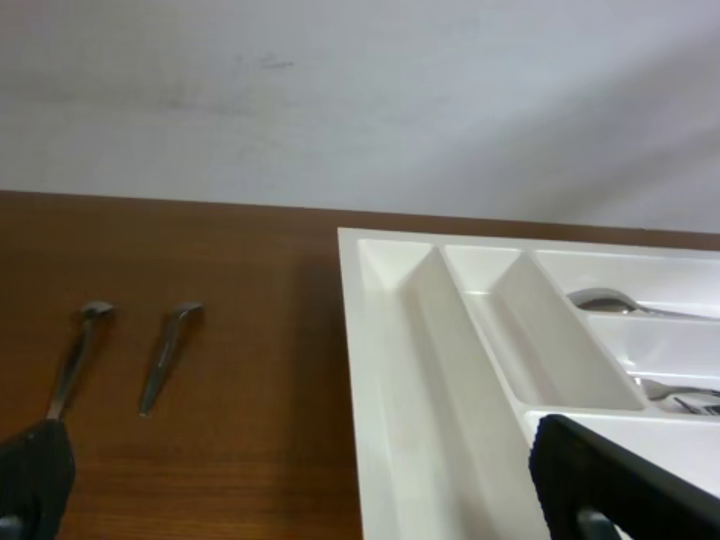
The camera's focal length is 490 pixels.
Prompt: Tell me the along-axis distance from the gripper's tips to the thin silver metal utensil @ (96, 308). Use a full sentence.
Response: Only counting the approach direction, the thin silver metal utensil @ (96, 308) is forward of the fingertip plane by 28.4 cm.

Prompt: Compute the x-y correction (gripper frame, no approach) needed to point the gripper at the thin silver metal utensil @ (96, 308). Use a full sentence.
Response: To center the thin silver metal utensil @ (96, 308) on the tool axis, the gripper moves 17.7 cm to the left and 13.7 cm down.

